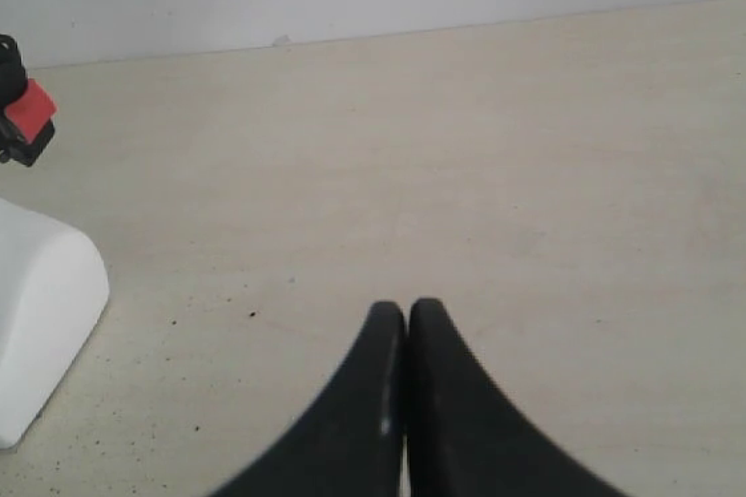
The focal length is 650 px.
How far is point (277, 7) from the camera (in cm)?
66.8
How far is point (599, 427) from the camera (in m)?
0.29
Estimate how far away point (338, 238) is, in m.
0.42
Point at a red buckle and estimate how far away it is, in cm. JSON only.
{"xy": [31, 112], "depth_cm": 32.0}
